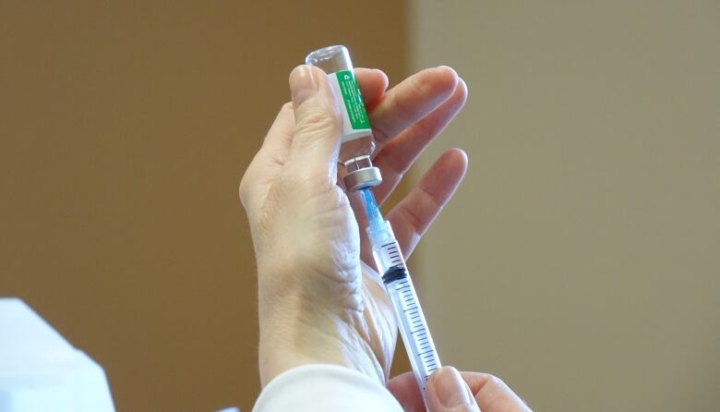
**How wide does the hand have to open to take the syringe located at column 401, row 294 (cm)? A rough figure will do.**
1 cm

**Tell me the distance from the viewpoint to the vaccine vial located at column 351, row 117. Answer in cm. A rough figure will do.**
41 cm

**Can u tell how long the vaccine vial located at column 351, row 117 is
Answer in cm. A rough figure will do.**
5 cm

